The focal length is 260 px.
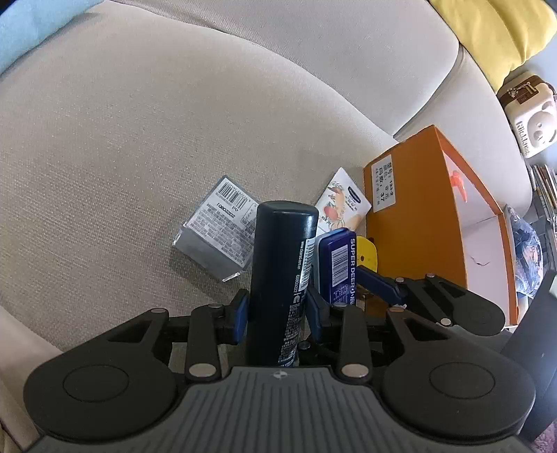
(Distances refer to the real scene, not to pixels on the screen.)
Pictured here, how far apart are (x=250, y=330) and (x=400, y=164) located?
0.759 feet

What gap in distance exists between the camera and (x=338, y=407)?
0.155ft

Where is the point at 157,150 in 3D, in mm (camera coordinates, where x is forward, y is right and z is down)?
(173, -96, -62)

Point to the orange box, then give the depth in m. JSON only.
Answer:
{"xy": [414, 223], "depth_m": 0.223}

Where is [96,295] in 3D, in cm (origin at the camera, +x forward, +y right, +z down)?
(12.3, -11.3, 3.8)

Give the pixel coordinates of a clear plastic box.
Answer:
[219, 228]

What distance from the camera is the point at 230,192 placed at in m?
0.15

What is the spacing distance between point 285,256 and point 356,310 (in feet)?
0.13

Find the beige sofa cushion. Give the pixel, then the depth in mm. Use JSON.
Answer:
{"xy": [139, 139], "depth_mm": 167}

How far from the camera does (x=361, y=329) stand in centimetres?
8.0

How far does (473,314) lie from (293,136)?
233 mm

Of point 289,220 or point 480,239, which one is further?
point 480,239

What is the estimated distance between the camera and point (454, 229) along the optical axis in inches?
7.24

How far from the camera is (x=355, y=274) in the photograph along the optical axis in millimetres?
195

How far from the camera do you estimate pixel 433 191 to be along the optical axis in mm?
211

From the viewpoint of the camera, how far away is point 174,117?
0.19 m

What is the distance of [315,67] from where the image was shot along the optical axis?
1.220 ft

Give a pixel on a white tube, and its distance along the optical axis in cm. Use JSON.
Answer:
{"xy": [343, 205], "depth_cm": 23.8}

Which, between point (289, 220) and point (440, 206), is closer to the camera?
point (289, 220)

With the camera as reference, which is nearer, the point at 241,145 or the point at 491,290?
the point at 241,145

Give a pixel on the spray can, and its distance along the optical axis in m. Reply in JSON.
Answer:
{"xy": [283, 265], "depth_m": 0.114}

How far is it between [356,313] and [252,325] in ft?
0.19
